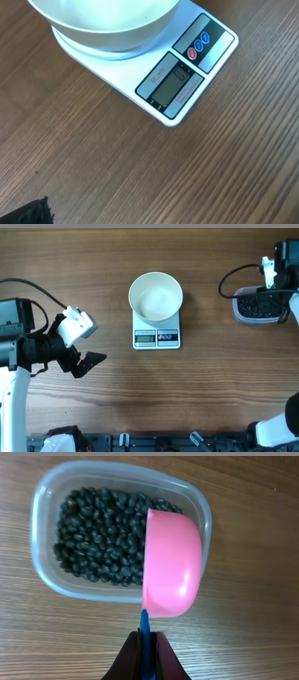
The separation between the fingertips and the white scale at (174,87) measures ten inches.
